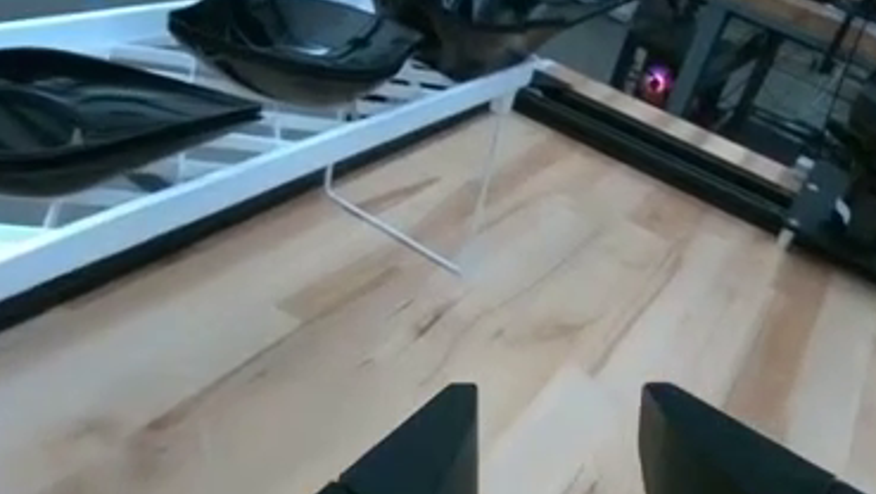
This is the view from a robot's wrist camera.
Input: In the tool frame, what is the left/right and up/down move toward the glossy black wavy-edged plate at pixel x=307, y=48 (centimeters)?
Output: 9.4 cm left; 4.0 cm up
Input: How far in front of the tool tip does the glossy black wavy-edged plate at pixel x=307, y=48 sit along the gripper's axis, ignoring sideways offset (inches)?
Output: 10.2 in
